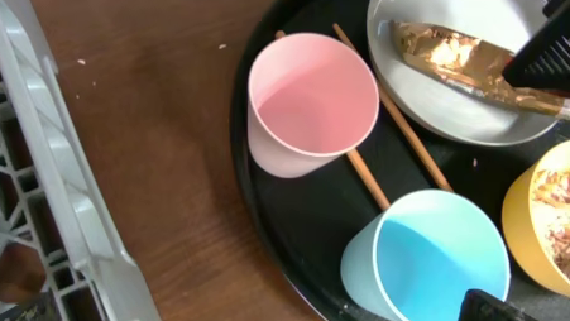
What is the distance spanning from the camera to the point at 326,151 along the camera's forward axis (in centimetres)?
26.9

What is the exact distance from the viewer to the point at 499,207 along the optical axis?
0.332 metres

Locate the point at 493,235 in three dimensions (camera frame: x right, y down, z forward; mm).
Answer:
(114, 41, 229)

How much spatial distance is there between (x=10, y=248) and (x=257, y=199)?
0.535ft

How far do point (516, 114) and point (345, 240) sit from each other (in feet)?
0.626

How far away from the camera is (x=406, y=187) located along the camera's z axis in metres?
0.322

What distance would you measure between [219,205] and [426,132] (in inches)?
7.04

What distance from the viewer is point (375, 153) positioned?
32.7 cm

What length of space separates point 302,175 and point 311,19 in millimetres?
144

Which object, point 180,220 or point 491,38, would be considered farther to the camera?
point 491,38

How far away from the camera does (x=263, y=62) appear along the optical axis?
0.783 ft

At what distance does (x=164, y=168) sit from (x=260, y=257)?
0.308 feet

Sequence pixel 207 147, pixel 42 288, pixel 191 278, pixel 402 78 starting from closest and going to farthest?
pixel 42 288
pixel 191 278
pixel 207 147
pixel 402 78

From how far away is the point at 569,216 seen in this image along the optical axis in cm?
32.1

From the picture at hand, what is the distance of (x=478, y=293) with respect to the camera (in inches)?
3.59

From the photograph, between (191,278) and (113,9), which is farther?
(113,9)

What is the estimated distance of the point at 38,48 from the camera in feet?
0.857

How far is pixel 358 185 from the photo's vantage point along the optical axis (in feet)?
1.036

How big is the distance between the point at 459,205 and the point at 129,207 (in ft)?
0.693

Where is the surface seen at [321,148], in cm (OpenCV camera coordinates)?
(2.4, -0.8, 27.6)

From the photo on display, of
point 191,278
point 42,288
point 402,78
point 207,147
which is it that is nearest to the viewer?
point 42,288

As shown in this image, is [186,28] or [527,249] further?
[186,28]

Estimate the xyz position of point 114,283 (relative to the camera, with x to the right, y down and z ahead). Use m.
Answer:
(-0.081, 0.058, 0.188)
